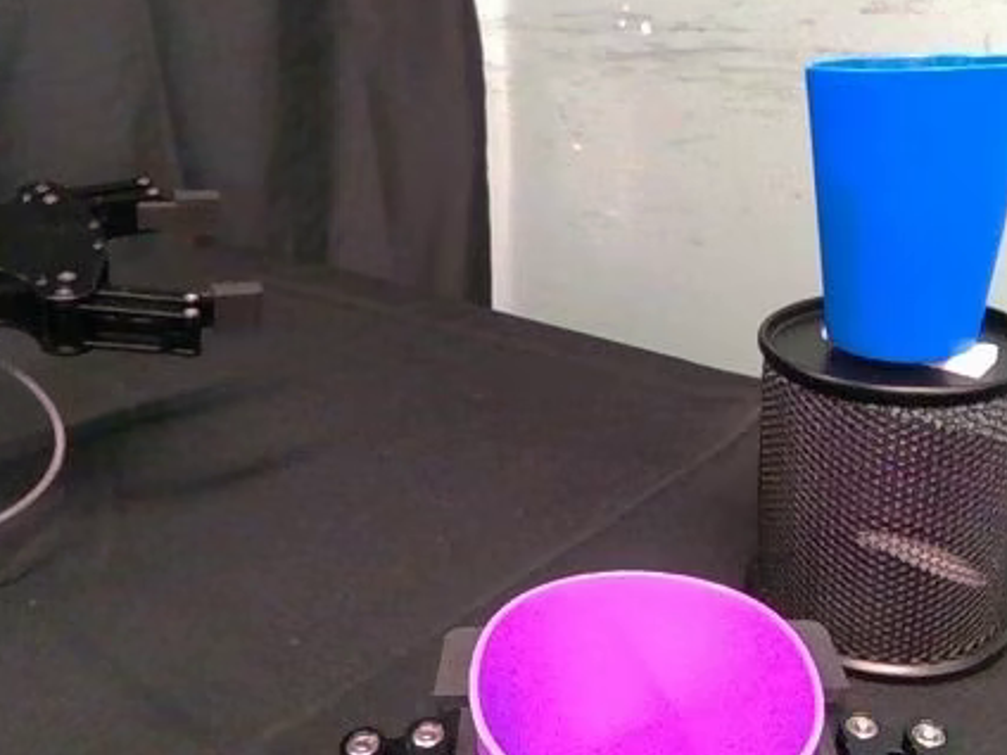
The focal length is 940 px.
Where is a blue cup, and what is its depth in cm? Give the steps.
Position in the image: (917, 136)
Edges: (923, 58), (923, 362)
Span in the image = 362 - 58 = 304 px
True span ≈ 8.4 cm
Depth = focal length × true span / span in the image = 940 × 8.4 / 304 = 26.0 cm
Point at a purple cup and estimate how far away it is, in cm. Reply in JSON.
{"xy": [649, 713], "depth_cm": 16.6}
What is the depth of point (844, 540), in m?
0.275
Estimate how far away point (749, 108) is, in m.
0.807
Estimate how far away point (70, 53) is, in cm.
74.6
